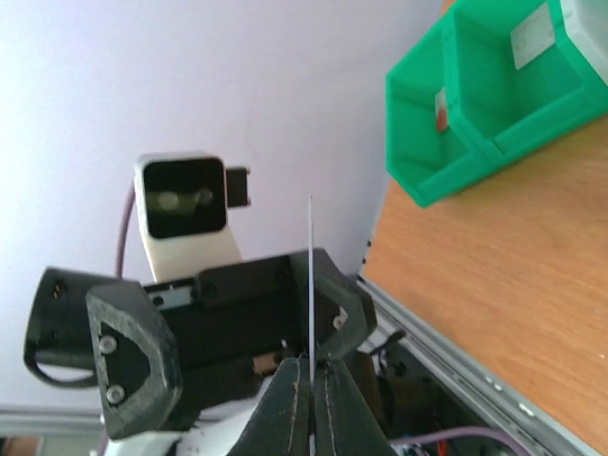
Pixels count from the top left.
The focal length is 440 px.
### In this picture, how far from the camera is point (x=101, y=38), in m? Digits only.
0.568

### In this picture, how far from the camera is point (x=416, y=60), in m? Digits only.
0.530

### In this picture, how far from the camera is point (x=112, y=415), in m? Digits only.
0.183

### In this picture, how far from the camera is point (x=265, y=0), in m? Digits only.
0.622

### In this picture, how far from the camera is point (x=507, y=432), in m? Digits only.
0.385

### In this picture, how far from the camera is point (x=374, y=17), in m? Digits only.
0.674

